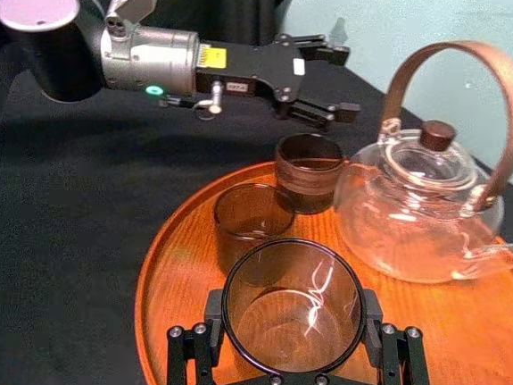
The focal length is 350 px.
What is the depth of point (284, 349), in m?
0.19
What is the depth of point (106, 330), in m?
0.26
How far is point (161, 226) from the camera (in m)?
0.35
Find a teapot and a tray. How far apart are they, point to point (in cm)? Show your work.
Teapot: at (418, 210), depth ≈ 27.4 cm
Tray: at (492, 330), depth ≈ 27.4 cm
Offset across the image ≈ 11.2 cm
Depth offset = 27.4 − 27.4 = 0.0 cm
Straight-line distance = √(offset across the image² + depth offset²) = √(11.2² + 0.0²) = 11.2 cm
